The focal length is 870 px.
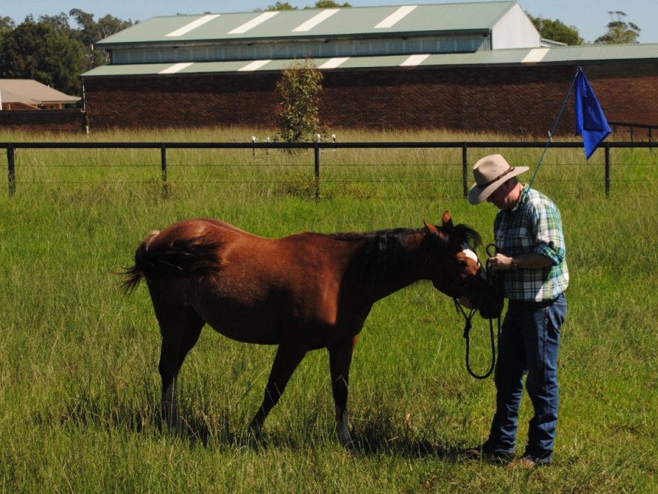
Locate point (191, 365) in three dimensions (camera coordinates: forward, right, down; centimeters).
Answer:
(668, -105, 90)

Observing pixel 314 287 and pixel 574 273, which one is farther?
pixel 574 273

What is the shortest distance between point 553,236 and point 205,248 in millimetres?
2208

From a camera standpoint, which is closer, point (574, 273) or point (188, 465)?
point (188, 465)

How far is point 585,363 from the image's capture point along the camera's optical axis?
719 centimetres

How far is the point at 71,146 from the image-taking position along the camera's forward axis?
1627 cm

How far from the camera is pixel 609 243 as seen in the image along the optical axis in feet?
36.0

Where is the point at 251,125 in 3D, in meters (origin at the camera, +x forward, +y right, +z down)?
(42.87, -3.82, -5.97)

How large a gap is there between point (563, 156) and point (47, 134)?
2685 cm

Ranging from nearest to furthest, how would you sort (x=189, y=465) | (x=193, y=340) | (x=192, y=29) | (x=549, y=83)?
(x=189, y=465) → (x=193, y=340) → (x=549, y=83) → (x=192, y=29)

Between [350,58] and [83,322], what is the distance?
121ft

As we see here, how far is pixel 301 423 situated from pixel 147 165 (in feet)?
43.9

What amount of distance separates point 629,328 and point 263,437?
3999 millimetres

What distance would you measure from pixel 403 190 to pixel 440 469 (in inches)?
443

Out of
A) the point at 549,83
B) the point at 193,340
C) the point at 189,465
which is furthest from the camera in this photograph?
the point at 549,83

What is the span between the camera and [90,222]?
12916 millimetres

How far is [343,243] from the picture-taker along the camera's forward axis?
5.52m

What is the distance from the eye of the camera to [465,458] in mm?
5420

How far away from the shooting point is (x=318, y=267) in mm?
5403

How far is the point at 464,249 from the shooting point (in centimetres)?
520

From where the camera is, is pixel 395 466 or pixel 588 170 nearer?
pixel 395 466

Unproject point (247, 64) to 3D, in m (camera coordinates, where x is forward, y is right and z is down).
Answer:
(44.12, -4.10, -9.21)

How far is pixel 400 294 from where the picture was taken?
9424mm
